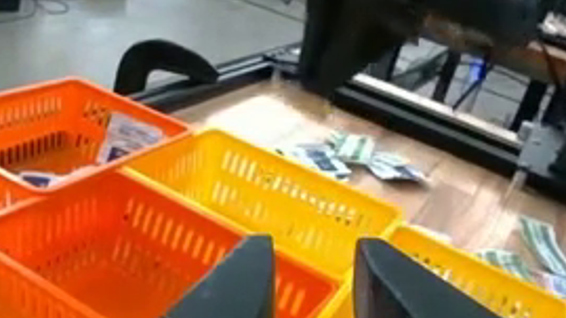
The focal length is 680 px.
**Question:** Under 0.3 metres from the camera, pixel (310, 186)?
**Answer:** no

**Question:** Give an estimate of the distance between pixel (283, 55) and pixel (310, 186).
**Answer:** 0.402 metres

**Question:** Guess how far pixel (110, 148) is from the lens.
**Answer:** 0.493 metres

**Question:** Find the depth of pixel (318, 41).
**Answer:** 0.417 metres

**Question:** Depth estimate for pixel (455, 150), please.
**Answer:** 0.730 metres

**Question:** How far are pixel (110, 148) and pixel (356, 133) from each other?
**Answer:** 0.303 metres

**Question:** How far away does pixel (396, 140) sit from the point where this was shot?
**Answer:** 0.727 metres

